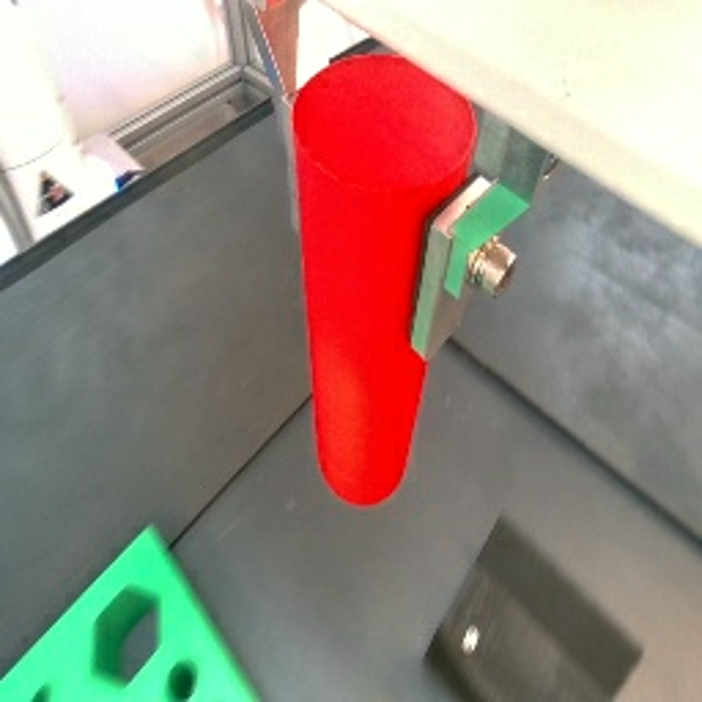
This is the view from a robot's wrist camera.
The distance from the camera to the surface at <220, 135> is 416 mm.
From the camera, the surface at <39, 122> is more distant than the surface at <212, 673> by 135 mm.
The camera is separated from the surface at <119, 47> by 775 mm.
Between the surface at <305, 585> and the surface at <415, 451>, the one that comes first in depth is the surface at <305, 585>.
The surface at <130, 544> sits 369 mm from the camera.
